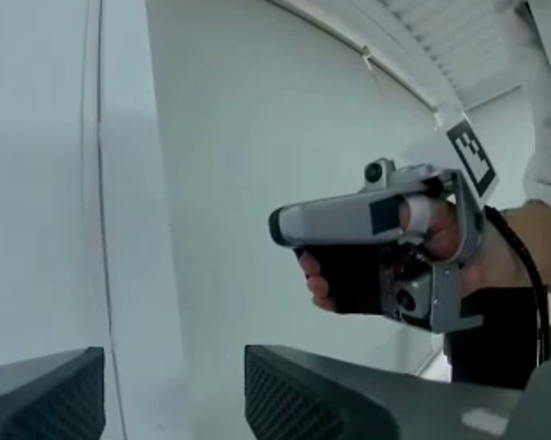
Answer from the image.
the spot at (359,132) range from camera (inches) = 55.4
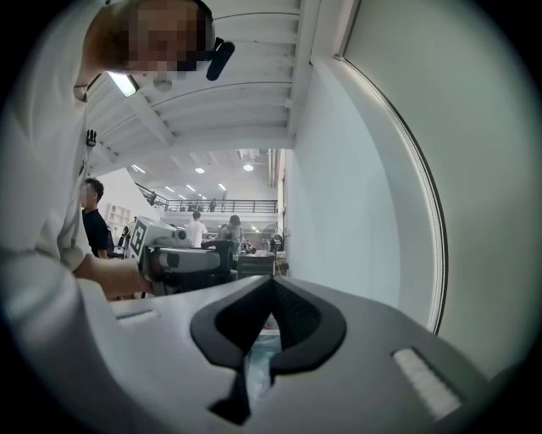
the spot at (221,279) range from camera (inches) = 6.9
